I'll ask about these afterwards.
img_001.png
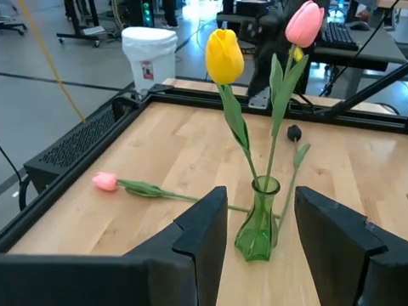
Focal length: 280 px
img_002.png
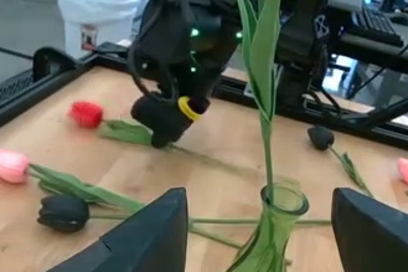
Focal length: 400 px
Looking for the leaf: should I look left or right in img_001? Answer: Right.
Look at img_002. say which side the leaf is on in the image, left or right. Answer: Left.
